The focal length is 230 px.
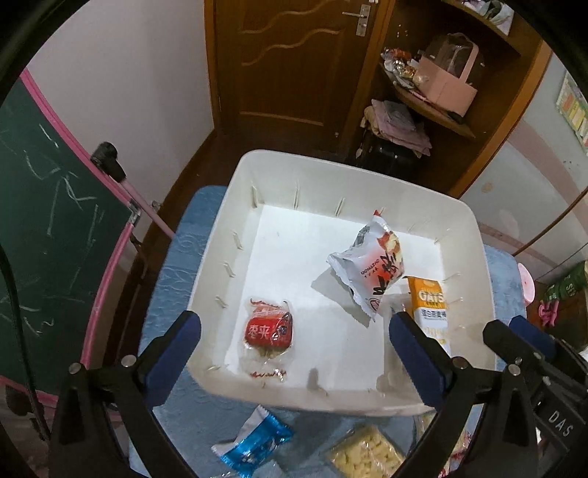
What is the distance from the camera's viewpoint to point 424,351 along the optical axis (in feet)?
0.233

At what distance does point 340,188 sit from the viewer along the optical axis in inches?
10.66

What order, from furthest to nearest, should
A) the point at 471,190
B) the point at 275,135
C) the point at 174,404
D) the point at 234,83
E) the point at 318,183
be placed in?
the point at 275,135 > the point at 234,83 > the point at 471,190 > the point at 318,183 > the point at 174,404

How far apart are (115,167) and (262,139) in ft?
3.944

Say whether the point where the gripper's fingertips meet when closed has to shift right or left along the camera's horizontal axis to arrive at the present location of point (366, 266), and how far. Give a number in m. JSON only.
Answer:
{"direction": "right", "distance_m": 0.076}

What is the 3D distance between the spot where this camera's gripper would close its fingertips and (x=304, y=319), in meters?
0.125

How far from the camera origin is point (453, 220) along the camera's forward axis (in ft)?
0.875

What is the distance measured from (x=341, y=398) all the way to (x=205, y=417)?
0.483 feet

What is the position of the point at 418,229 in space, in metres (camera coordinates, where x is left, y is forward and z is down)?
(-0.191, 0.304, -0.030)

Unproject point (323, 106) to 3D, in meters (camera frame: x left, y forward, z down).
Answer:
(-0.181, 1.124, -0.835)

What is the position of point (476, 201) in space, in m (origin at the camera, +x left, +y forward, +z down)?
(-0.764, 0.694, -0.200)

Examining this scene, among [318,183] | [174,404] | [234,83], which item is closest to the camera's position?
[174,404]

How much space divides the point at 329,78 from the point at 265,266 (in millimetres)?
1188

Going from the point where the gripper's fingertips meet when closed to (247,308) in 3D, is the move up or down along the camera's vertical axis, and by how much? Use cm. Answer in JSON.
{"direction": "down", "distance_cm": 3.2}

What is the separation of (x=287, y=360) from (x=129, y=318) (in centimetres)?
96.3

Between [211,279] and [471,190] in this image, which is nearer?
[211,279]

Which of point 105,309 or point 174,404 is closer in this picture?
point 174,404

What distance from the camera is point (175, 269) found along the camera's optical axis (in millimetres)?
258

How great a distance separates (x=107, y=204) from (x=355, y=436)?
0.587 meters

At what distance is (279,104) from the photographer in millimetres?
1159

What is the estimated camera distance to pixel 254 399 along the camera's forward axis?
0.138 meters

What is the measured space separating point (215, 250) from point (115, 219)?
381mm

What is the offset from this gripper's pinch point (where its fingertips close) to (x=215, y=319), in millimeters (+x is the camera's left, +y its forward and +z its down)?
(78, 84, 37)

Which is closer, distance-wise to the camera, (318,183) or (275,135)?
(318,183)

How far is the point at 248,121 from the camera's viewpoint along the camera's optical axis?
128.7 centimetres

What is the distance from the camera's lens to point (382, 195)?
0.876 ft

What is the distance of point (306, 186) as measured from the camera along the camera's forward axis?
0.278m
